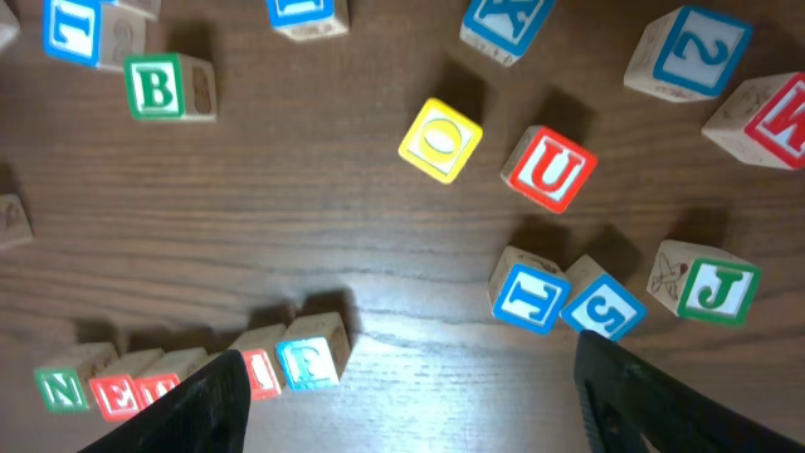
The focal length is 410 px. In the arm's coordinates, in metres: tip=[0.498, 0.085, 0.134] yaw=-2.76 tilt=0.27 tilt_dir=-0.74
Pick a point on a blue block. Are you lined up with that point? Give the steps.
Blue block: at (605, 310)
Spot straight below the gripper: (429, 241)
Error right in the picture ≈ 0.087 m
Error up in the picture ≈ -0.024 m
Picture right, in the arm's axes = (cos(yaw), sin(yaw)) = (cos(-2.76), sin(-2.76)) = (-0.928, -0.372)
Picture up, in the arm's axes = (-sin(yaw), cos(yaw)) = (0.372, -0.928)
Move = error right * picture right + error up * picture up = 0.087 * (-0.928, -0.372) + (-0.024) * (0.372, -0.928) = (-0.090, -0.010) m
New position = tip + move = (0.498, 0.085) + (-0.090, -0.010) = (0.408, 0.075) m
Distance to move = sqrt((-0.090)^2 + (-0.010)^2) = 0.091 m
Lined up (within 0.02 m)? 0.091 >= 0.02, so no
